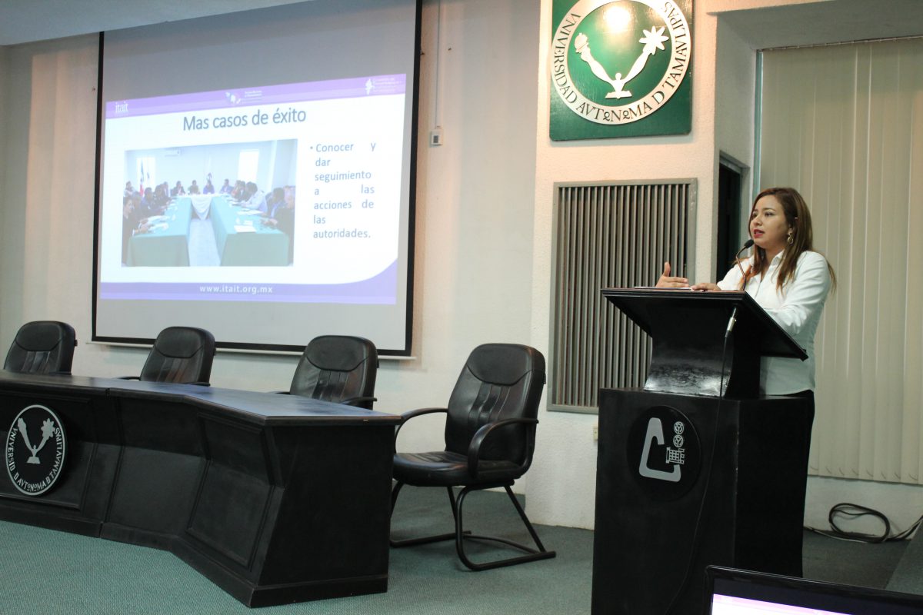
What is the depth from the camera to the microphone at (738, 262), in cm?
266.4
